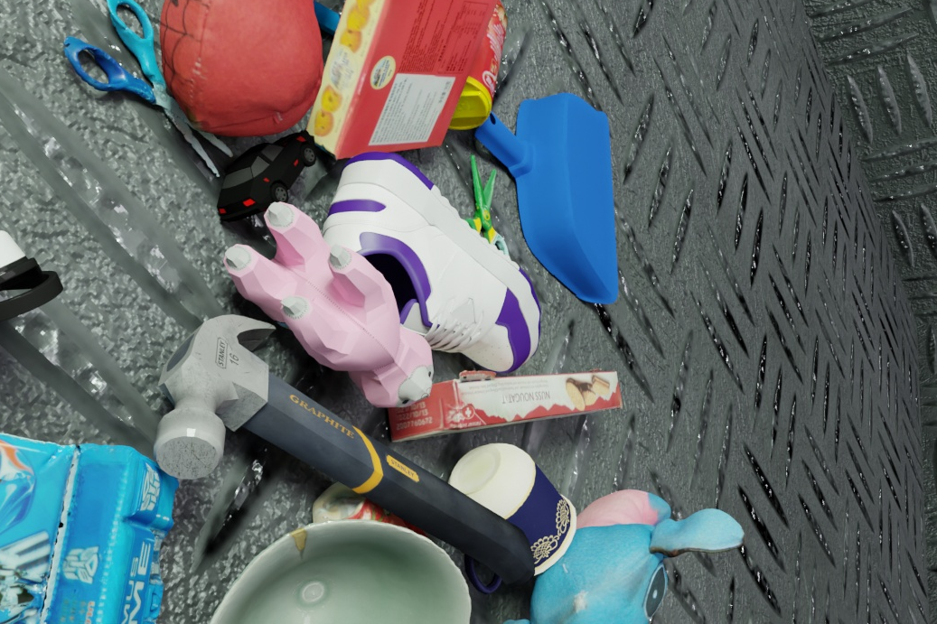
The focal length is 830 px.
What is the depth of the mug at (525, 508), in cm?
67.6
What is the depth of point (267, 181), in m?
0.55
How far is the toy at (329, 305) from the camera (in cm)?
55.4
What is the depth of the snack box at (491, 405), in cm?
73.5
